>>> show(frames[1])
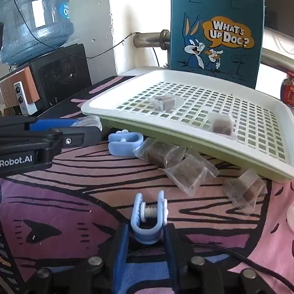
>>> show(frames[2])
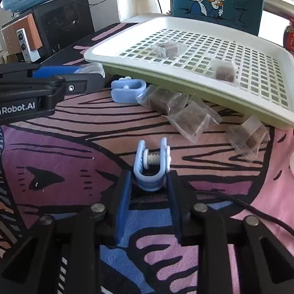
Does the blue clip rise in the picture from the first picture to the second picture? yes
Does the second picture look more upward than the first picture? no
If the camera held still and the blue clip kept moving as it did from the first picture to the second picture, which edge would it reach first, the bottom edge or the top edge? the top edge
